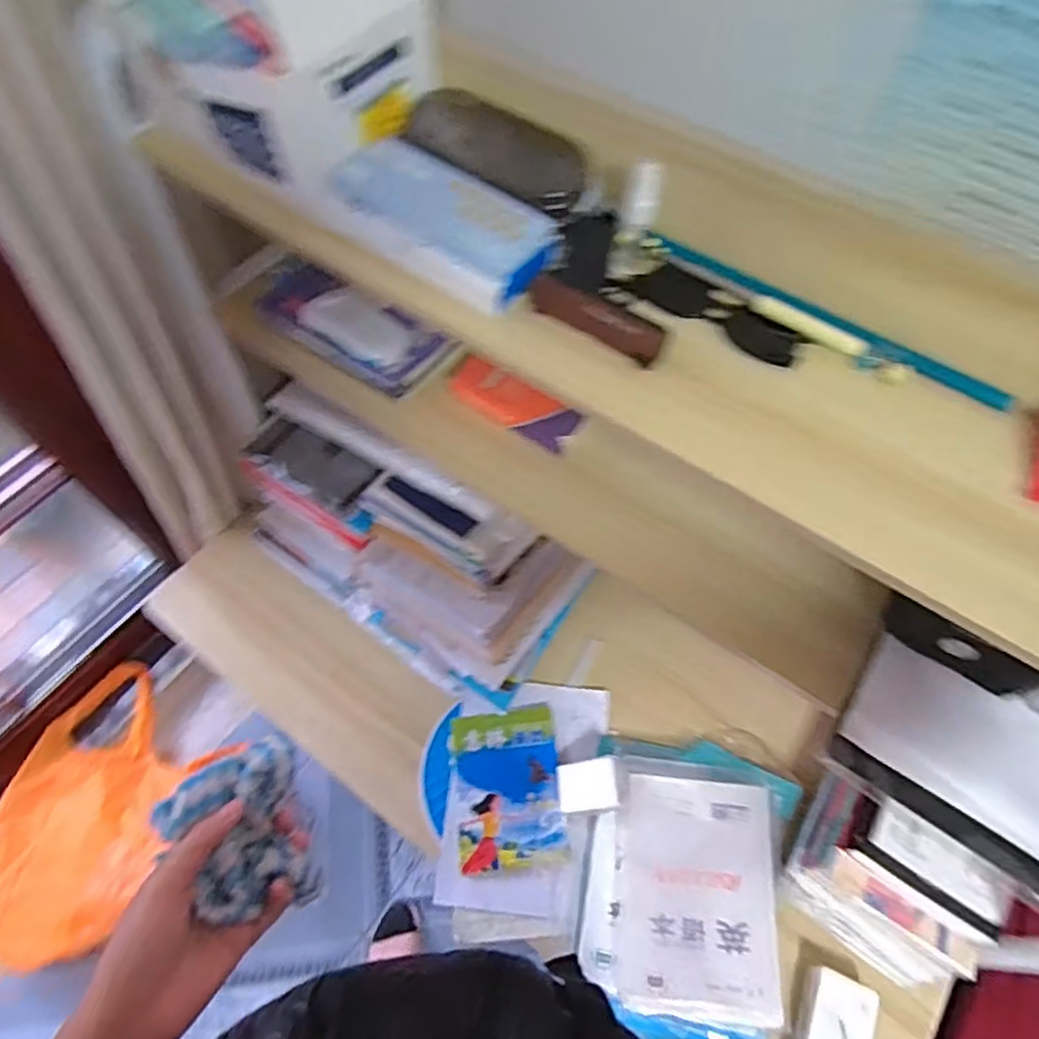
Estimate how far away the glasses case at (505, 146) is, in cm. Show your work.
Edge pixels: (415, 103), (585, 190)
True size: about 15.8 cm
Apparent size = sqrt((585 - 415)^2 + (190 - 103)^2) = 191 px
Focal length: about 690 px
Depth = focal length * true size / apparent size = 690 * 15.8 / 191 = 57.1 cm
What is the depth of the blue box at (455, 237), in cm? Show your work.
Edge pixels: (332, 168), (537, 275)
True size: about 18.5 cm
Apparent size = sqrt((537 - 332)^2 + (275 - 168)^2) = 231 px
Depth = focal length * true size / apparent size = 690 * 18.5 / 231 = 55.3 cm
